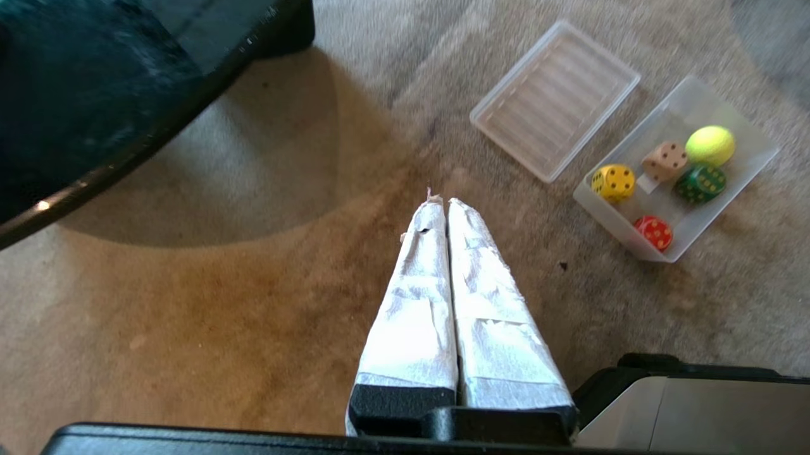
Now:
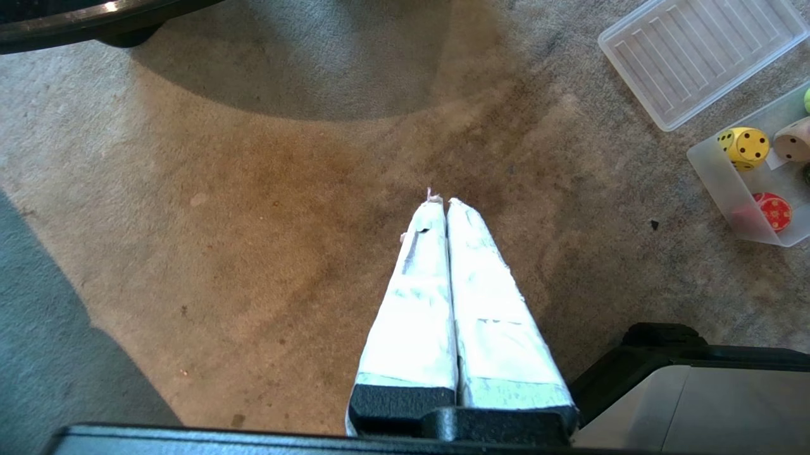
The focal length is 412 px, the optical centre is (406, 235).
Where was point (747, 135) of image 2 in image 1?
[612, 172]
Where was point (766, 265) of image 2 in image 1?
[672, 279]
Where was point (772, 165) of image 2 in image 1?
[648, 189]
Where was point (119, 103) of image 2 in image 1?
[48, 268]
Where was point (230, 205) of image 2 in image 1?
[168, 340]
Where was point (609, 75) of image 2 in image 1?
[488, 144]
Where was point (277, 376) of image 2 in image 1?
out of view
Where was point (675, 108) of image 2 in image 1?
[551, 160]
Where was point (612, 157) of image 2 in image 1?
[509, 214]
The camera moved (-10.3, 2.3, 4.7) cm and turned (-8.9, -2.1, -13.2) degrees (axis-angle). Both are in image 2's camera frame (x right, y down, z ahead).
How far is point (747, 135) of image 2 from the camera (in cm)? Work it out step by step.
Same point in image 1: (612, 172)
Lens distortion: small
Without the rotation = (612, 172) rotated by (8.9, 2.1, 13.2) degrees = (654, 157)
Disparity in x = 654 - 747 = -93 px
Pixels from centre = 654 - 406 = 248 px
Depth = (focal length × move right - pixels from centre × move ahead) / disparity = (412 × (-10.3) - 248 × 4.7) / (-93) = (-4243.6 - 1165.6) / (-93) = -5409.2 / (-93) = 58.2 cm
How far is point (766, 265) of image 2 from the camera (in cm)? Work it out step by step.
Same point in image 1: (672, 279)
Lens distortion: small
Without the rotation = (672, 279) rotated by (8.9, 2.1, 13.2) degrees = (679, 277)
Disparity in x = 679 - 766 = -87 px
Pixels from centre = 679 - 406 = 273 px
Depth = (focal length × move right - pixels from centre × move ahead) / disparity = (412 × (-10.3) - 273 × 4.7) / (-87) = (-4243.6 - 1283.1) / (-87) = -5526.7 / (-87) = 63.5 cm
